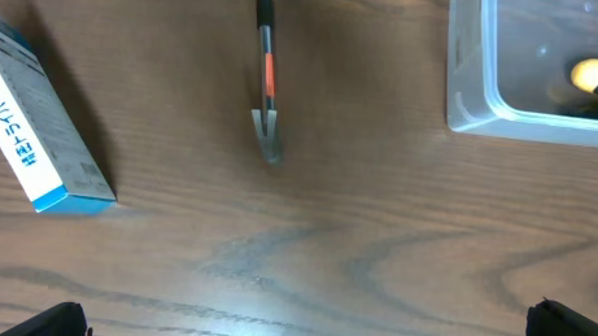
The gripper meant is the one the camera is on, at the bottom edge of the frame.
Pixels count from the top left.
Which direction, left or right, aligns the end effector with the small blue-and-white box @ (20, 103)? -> left
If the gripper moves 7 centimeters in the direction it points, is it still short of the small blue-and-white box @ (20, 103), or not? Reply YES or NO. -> YES
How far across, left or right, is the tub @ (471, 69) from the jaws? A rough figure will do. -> right 4 inches
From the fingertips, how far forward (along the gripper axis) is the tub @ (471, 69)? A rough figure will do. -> 8 inches
